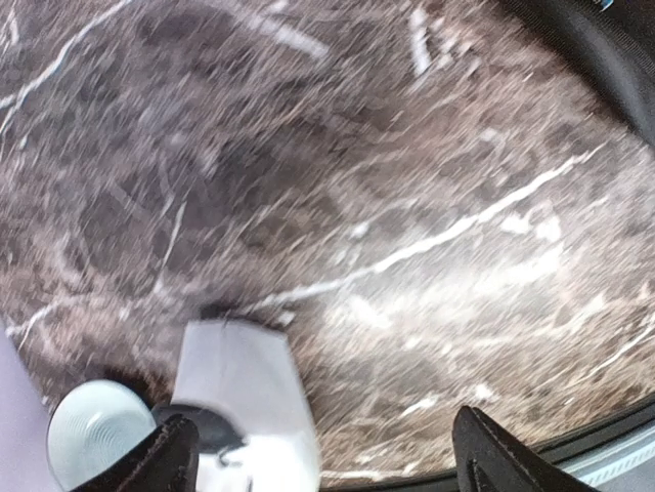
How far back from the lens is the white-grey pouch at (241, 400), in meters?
0.163 m.

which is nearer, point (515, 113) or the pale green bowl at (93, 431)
Point (515, 113).

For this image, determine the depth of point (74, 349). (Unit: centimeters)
24.9 cm.

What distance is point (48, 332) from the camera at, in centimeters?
24.9 cm.

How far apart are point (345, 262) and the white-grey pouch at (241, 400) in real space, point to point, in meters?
0.097 m.

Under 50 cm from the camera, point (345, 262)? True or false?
True.

